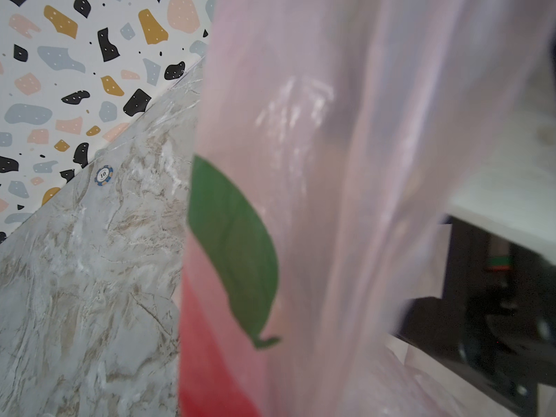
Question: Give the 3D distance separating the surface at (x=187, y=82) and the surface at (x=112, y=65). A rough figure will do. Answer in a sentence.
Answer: The vector from the surface at (x=187, y=82) to the surface at (x=112, y=65) has a length of 129 mm.

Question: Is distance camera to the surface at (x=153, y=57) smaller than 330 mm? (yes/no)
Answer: No.

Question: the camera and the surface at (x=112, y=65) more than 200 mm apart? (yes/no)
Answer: Yes.

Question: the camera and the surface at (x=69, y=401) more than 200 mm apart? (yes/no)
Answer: Yes.

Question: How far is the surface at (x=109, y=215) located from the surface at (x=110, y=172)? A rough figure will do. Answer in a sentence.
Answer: The distance of the surface at (x=109, y=215) from the surface at (x=110, y=172) is about 85 mm.

